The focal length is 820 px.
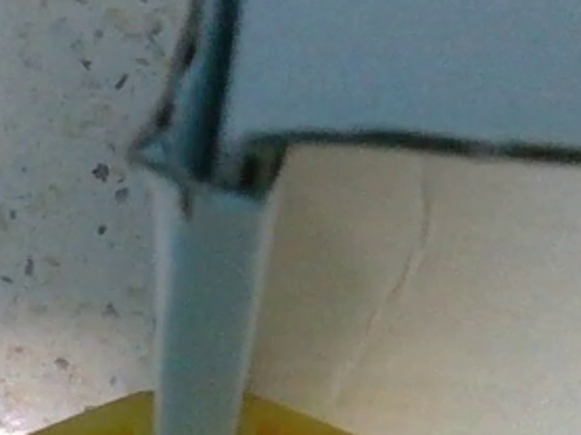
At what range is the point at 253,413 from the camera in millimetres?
85

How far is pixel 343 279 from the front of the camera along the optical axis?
12.0 centimetres

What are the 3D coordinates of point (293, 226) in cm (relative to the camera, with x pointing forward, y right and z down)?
(11.6, 0.0, 0.1)

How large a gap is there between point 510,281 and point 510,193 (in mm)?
13

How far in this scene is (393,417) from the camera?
0.429ft

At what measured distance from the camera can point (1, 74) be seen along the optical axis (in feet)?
0.36

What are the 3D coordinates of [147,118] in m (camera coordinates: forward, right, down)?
(0.116, -0.021, -0.014)

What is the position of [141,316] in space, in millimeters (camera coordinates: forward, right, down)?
(124, -23, 15)

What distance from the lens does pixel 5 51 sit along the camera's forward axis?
110 millimetres

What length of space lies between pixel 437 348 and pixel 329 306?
18 millimetres

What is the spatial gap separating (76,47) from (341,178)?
0.04 meters

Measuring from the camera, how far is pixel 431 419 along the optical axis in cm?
13.2

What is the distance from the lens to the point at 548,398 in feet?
0.43

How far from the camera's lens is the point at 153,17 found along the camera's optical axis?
0.11 meters

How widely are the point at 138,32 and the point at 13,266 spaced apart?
0.04 m

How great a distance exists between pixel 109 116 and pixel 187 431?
6.5 cm

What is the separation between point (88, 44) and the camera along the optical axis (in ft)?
0.37
